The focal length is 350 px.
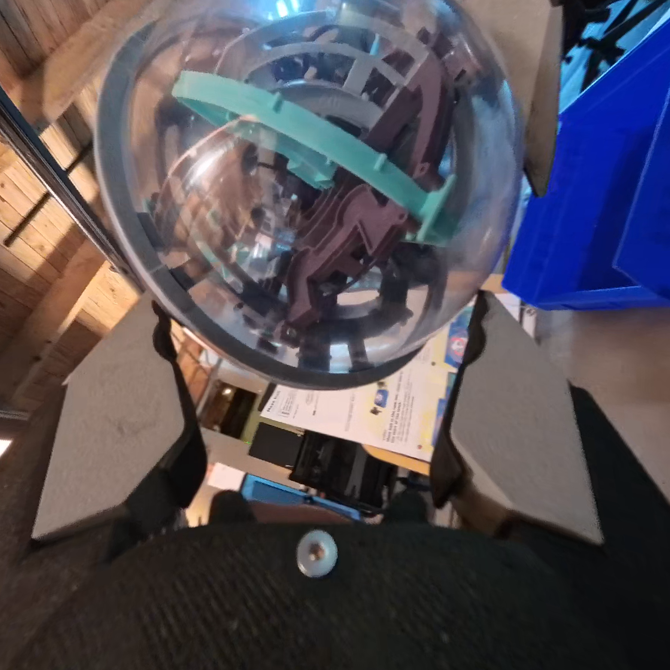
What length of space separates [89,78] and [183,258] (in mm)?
3199

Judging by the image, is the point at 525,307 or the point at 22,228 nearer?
the point at 525,307

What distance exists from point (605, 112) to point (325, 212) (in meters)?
0.612

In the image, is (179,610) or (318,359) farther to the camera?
(318,359)

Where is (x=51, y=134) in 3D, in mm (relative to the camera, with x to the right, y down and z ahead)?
(-2095, -1492, 2372)

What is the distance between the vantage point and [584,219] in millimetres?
522

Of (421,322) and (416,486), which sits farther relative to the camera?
(416,486)

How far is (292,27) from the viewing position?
0.091 meters

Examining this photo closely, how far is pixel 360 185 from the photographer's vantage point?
9.5cm

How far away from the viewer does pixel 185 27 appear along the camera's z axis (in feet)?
0.296

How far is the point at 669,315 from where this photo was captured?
37.8 centimetres

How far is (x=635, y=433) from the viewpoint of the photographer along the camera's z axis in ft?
1.244

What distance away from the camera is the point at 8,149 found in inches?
74.22

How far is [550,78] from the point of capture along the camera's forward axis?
127 millimetres

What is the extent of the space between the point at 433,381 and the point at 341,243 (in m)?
0.496

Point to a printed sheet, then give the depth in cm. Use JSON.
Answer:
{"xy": [377, 413], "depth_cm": 57.1}

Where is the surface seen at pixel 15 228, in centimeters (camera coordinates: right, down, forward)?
(-233.7, -79.7, 239.0)
